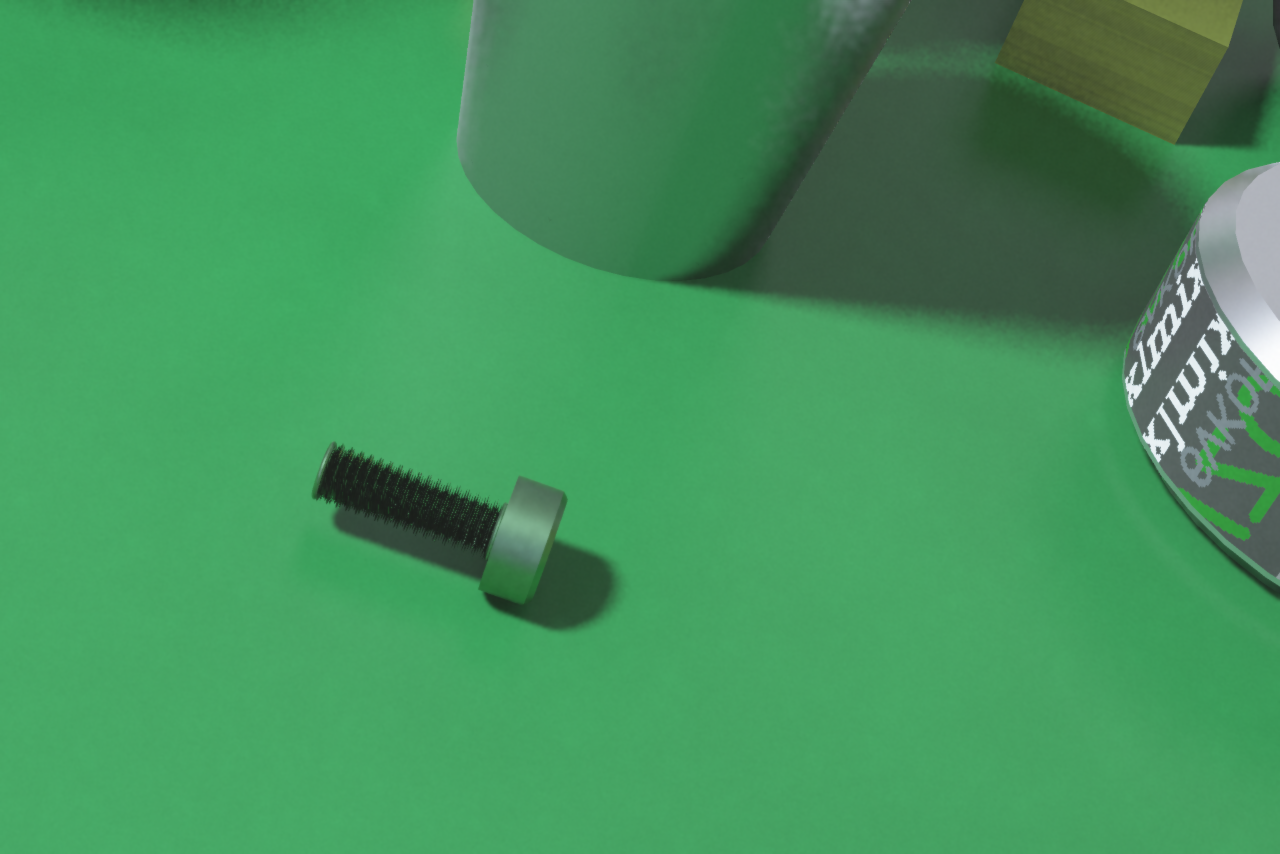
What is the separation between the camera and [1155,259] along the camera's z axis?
1.224 feet

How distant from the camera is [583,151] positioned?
309mm

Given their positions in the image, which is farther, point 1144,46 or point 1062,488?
point 1144,46

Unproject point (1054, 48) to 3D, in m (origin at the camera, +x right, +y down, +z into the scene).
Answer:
(0.078, -0.072, 0.403)

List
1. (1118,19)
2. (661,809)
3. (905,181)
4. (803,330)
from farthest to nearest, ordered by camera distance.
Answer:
(1118,19), (905,181), (803,330), (661,809)

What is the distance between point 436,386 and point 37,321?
0.176 feet

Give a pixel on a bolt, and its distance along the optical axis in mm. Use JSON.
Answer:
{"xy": [467, 522], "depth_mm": 263}

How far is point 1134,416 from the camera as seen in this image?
0.328 m

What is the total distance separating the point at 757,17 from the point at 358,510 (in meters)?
0.087

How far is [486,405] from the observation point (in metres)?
0.294

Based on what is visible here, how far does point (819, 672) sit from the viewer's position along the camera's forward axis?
0.275 m

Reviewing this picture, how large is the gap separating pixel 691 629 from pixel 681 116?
75 millimetres

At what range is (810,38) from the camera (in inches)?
11.57

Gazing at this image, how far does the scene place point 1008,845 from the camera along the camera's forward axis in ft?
0.861

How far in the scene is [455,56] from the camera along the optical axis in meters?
0.356

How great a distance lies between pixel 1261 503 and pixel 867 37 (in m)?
0.087

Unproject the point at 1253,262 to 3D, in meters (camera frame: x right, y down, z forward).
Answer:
(0.090, -0.024, 0.312)

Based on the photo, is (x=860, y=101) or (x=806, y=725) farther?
(x=860, y=101)
